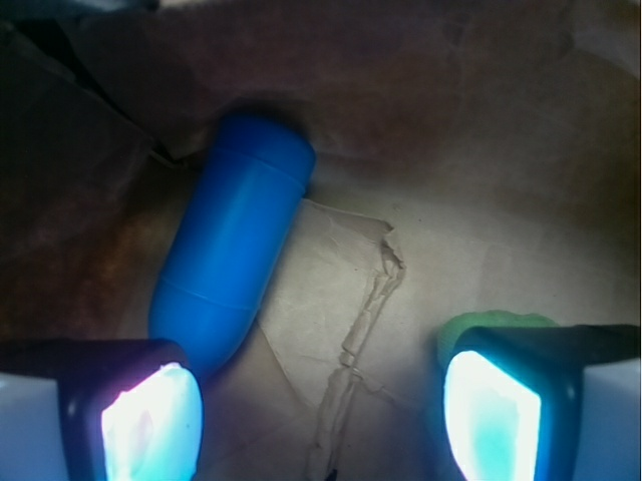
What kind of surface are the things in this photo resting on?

They are resting on a creased, brown, paper-like surface.

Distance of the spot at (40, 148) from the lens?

0.086 m

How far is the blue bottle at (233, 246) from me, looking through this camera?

0.096 m

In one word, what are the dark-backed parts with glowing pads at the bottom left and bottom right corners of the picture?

Gripper

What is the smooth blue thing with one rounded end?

A capsule-shaped container or bottle

